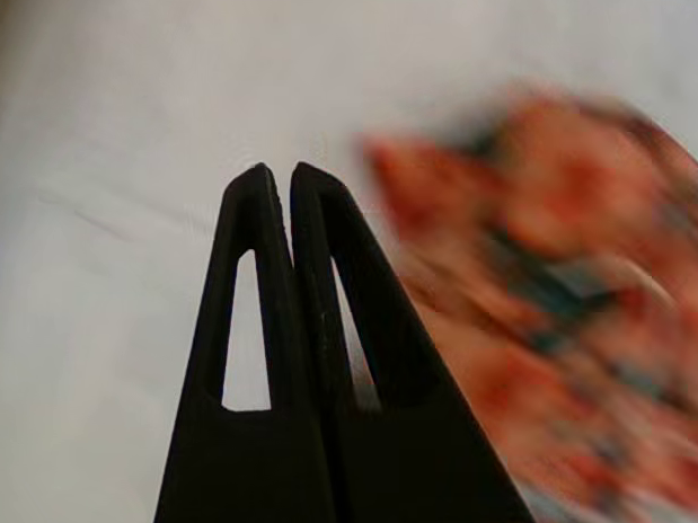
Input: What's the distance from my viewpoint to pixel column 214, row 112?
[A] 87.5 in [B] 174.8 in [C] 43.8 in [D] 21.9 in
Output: [D]
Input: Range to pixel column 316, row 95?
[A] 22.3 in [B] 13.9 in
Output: [A]
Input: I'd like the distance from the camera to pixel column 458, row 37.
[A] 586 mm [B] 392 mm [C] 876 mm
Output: [A]
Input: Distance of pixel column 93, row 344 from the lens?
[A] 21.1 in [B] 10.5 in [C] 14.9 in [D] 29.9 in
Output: [A]
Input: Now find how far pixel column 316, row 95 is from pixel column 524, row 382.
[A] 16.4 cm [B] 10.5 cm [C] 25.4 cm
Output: [C]
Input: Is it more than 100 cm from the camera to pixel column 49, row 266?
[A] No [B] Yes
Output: [A]
